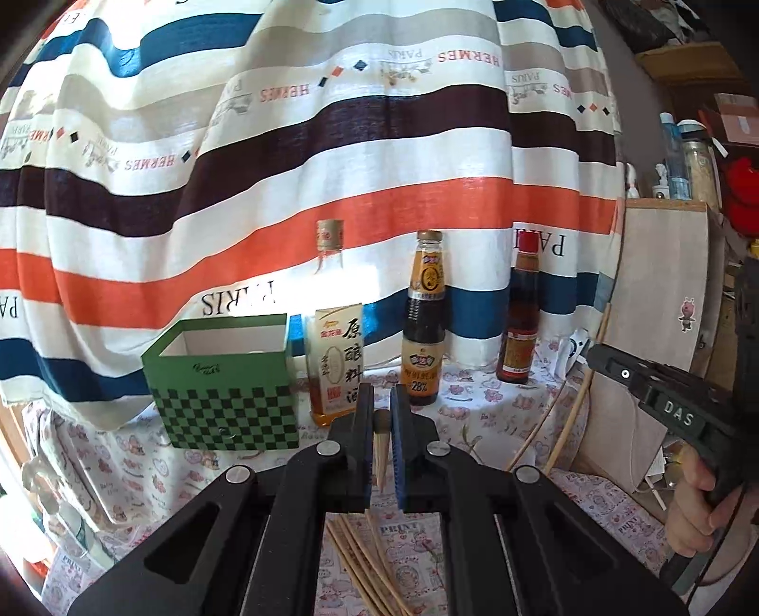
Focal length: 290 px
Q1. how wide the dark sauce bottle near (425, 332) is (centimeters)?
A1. 5.1cm.

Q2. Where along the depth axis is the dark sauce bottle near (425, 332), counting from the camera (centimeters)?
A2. 38.3cm.

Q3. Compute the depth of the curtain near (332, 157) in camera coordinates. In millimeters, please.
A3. 308mm.

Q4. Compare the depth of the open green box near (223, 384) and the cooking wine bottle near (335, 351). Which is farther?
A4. The cooking wine bottle.

